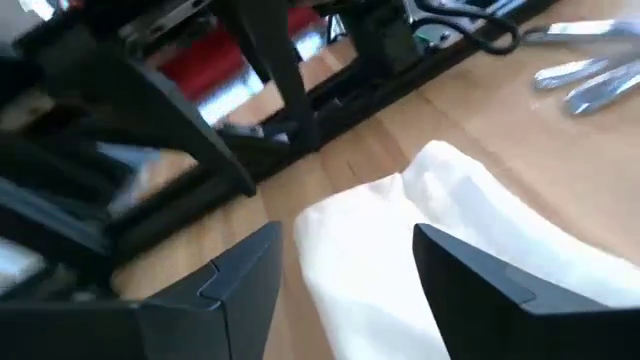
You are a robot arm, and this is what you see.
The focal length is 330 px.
Q: camera-to-point at (194, 170) minus camera-to-point at (305, 199)? I need it in centimeters.
A: around 6.2 cm
Q: What's the camera's distance to the point at (167, 21)? I need it in centimeters.
A: around 13.2 cm
Q: How far is the point at (555, 67) from where the picture was taken? I need it in centimeters.
A: around 24.5 cm
Q: Where along the depth axis is the point at (84, 252), counting from the camera? I need it in centimeters.
A: around 31.5 cm
Q: From the camera, how far is the point at (235, 239)? I need it in centimeters.
A: around 29.7 cm
Q: Give me the range from the camera to the point at (443, 24). I need it in centimeters.
A: around 29.9 cm
Q: dist the point at (305, 199) to the point at (555, 67)? I need it in centimeters.
A: around 22.2 cm
